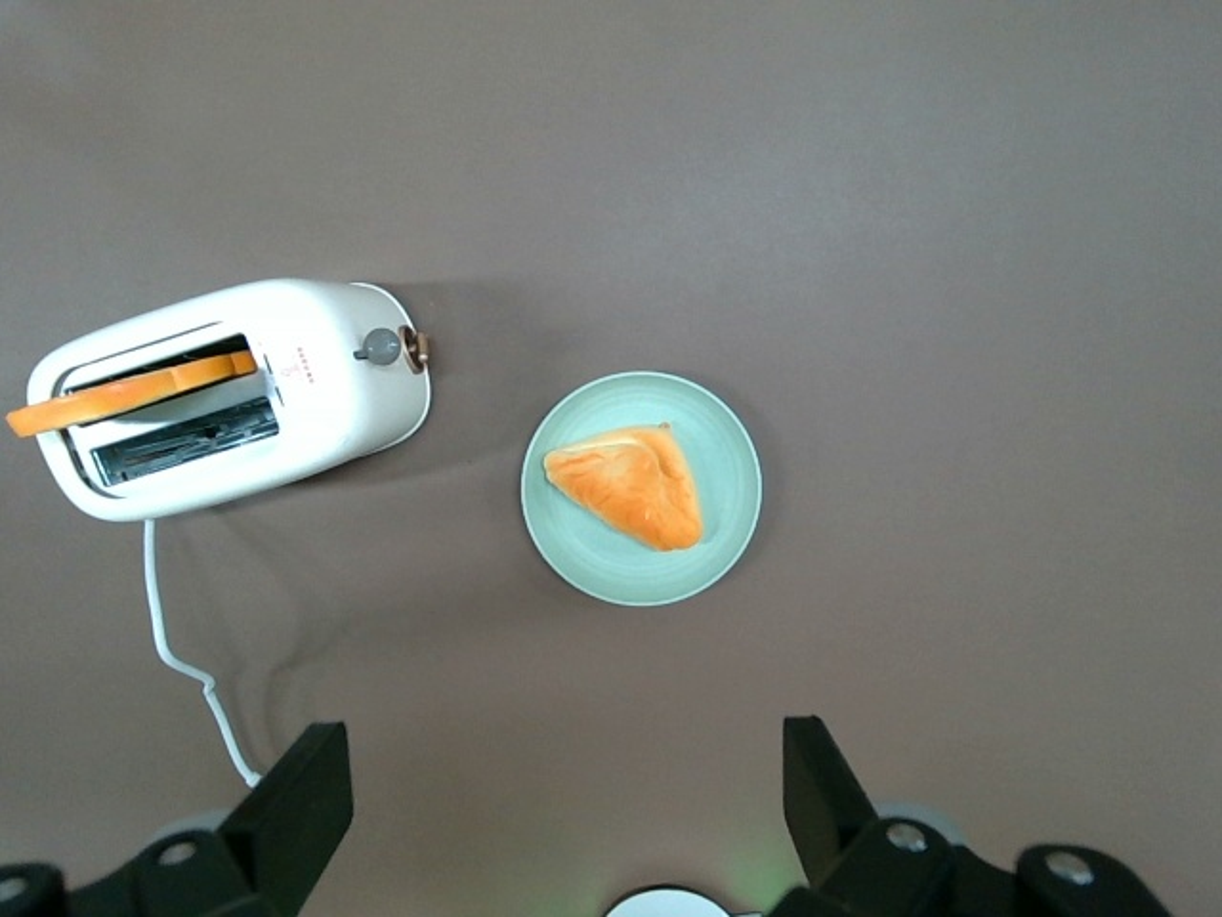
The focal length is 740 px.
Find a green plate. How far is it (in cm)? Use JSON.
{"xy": [573, 543], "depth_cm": 63.5}
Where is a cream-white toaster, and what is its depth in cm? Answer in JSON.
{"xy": [337, 394], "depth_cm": 46.6}
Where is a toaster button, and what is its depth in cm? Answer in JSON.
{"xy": [380, 346], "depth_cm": 48.2}
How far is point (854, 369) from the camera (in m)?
0.610
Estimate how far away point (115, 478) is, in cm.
49.2
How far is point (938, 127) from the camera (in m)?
0.577
